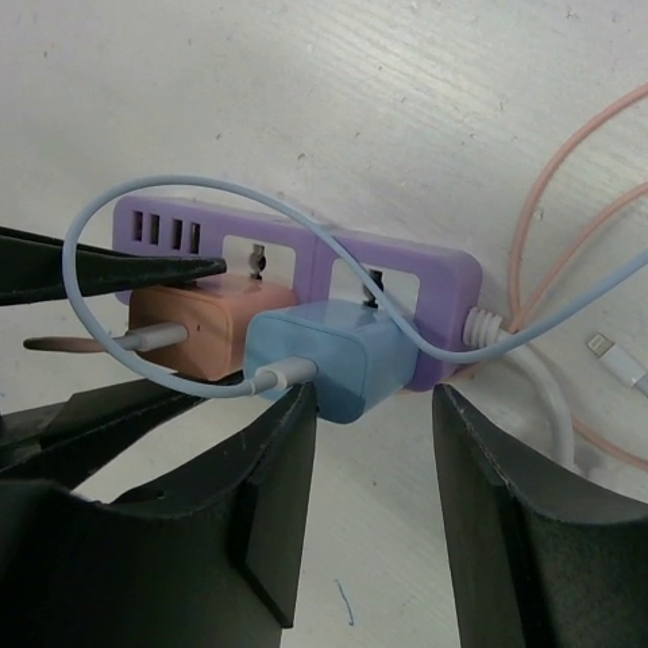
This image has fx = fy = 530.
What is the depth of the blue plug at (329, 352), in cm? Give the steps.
Real size ≈ 4.7 cm
Edge pixels: (260, 313), (395, 389)
Size in the image = √((395 − 260)² + (389 − 313)²) = 155 px
Distance from the camera = focal length × real size ÷ size in the image = 530 × 4.7 ÷ 155 = 16.1 cm
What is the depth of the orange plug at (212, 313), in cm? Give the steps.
Real size ≈ 3.2 cm
Edge pixels: (200, 281), (234, 372)
Size in the image = √((234 − 200)² + (372 − 281)²) = 97 px
Distance from the camera = focal length × real size ÷ size in the image = 530 × 3.2 ÷ 97 = 17.5 cm
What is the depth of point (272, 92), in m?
0.223
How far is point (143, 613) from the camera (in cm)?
4.8
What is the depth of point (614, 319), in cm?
18.5
